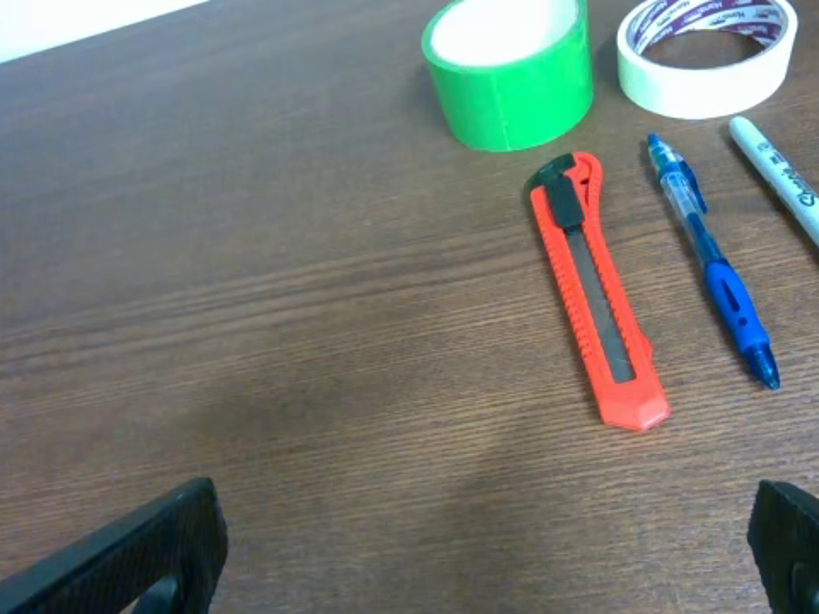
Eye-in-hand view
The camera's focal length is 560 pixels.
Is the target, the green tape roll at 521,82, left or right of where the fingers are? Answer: That's right.
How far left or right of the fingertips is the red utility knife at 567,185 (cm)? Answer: About 3.5 centimetres to the right, I think.
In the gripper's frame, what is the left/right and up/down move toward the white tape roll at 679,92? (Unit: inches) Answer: It's 3.8 inches to the right and 2.1 inches up in the gripper's frame.
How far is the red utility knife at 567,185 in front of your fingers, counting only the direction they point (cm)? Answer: About 19.6 centimetres, forward only.
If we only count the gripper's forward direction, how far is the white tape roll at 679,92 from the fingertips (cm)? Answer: 23.3 centimetres or so.
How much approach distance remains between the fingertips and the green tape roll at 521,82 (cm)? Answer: Around 22.4 centimetres forward.
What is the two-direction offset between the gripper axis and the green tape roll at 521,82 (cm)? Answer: To center the green tape roll at 521,82 on the tool axis, the gripper moves 1.3 centimetres to the right and 5.8 centimetres up.
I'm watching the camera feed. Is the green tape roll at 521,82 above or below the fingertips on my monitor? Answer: The green tape roll at 521,82 appears above the fingertips in the camera image.
